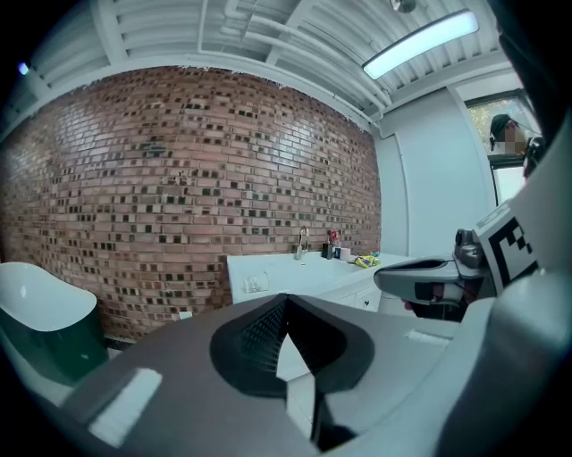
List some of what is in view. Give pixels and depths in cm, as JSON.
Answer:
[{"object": "cup", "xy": [254, 284], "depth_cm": 46.8}]

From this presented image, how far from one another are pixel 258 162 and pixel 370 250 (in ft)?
5.245

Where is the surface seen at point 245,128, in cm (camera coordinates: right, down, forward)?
(-30.5, -75.0, 85.9)

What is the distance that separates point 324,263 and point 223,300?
2.520 ft

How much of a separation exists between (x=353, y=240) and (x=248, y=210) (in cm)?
112.3

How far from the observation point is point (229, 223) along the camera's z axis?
834 millimetres

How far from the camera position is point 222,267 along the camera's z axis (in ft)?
2.671

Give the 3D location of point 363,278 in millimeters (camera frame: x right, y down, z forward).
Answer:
(427, 276, 659)

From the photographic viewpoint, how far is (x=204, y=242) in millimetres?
767

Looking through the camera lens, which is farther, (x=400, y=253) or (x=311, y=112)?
(x=400, y=253)

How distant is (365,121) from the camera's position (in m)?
1.633

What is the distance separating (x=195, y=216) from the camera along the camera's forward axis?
74.1 cm

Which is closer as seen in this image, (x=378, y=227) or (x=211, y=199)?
(x=211, y=199)

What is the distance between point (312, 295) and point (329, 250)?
0.611 m

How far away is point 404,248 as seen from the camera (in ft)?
4.449

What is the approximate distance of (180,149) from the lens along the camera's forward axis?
677 millimetres

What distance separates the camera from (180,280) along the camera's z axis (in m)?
0.694

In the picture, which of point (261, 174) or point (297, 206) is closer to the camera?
point (261, 174)
